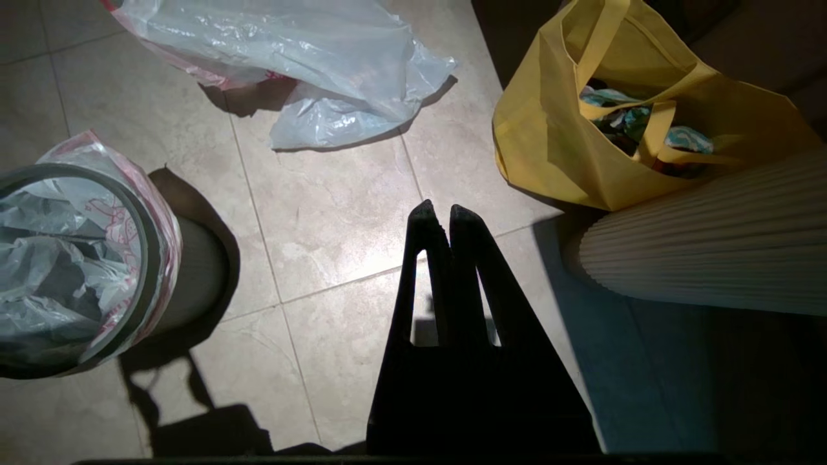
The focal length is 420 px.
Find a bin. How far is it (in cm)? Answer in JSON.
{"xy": [147, 245], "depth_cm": 50.0}
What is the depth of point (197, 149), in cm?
78.6
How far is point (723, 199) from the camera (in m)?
0.370
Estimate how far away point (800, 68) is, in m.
0.516
